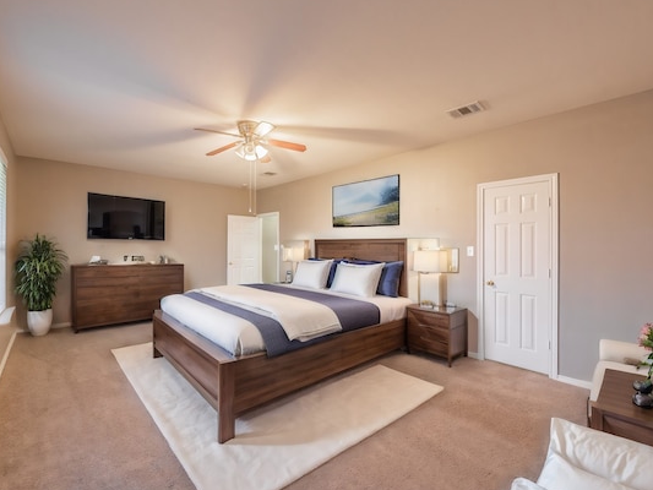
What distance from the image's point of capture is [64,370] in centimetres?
307

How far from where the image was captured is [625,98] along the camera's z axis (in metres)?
2.97

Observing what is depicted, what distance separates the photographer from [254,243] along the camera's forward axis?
7.10m

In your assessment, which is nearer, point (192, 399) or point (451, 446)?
point (451, 446)

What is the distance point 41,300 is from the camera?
4.16m

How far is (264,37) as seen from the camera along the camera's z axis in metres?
1.97

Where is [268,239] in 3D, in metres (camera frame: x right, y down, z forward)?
(-1.48, -0.13, 7.86)

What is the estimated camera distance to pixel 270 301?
303 centimetres

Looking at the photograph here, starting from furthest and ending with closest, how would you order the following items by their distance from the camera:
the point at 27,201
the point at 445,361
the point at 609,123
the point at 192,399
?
the point at 27,201 → the point at 445,361 → the point at 609,123 → the point at 192,399

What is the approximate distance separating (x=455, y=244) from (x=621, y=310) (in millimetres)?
1550

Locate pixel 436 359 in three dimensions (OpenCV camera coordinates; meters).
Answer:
(1.25, 1.32, 3.77)

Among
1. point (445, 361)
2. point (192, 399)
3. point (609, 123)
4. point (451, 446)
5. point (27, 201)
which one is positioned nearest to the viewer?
point (451, 446)

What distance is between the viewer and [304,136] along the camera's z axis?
3.75 meters

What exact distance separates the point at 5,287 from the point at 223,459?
385 centimetres

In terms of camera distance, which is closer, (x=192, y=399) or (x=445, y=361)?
(x=192, y=399)

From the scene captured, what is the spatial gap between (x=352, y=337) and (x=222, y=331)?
4.37 feet

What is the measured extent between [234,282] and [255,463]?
17.0ft

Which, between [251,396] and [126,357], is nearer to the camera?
[251,396]

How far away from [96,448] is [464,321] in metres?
3.67

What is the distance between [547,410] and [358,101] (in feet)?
9.83

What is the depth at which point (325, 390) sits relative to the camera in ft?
9.39

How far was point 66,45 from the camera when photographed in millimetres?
1959

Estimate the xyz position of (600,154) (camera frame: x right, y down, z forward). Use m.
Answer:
(2.45, -0.81, 3.09)
